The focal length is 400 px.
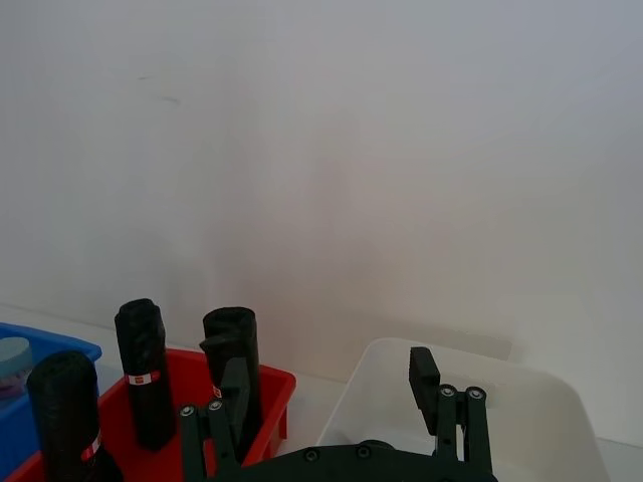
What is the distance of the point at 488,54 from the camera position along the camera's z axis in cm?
36.4

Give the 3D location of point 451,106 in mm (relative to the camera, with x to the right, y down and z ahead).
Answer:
(130, -133, 387)

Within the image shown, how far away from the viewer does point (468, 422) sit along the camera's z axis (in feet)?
0.421

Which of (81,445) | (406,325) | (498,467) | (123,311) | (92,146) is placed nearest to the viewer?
(81,445)

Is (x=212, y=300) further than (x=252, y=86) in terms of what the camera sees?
Yes

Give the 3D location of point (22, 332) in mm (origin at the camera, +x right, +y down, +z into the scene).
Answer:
(-366, 113, 483)

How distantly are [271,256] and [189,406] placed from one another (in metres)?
0.367

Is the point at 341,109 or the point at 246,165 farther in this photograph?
the point at 246,165

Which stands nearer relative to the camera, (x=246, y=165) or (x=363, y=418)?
(x=363, y=418)

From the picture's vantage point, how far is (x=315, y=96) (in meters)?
0.424

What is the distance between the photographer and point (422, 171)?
415mm

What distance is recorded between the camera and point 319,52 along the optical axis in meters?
0.408

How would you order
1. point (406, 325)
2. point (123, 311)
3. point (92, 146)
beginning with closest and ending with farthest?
1. point (123, 311)
2. point (406, 325)
3. point (92, 146)

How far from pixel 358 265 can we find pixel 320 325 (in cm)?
10.1

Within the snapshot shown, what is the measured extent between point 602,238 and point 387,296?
0.226 meters

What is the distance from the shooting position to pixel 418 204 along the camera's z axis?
42.7cm

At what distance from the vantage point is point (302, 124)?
437mm

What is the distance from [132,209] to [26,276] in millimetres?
264

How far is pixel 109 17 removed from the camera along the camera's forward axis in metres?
0.465

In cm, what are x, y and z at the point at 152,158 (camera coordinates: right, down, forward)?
(-21.6, -10.8, 50.8)

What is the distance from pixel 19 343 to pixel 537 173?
1.907 feet

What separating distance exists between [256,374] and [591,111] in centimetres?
39.0

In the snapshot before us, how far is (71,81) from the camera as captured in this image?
506 millimetres
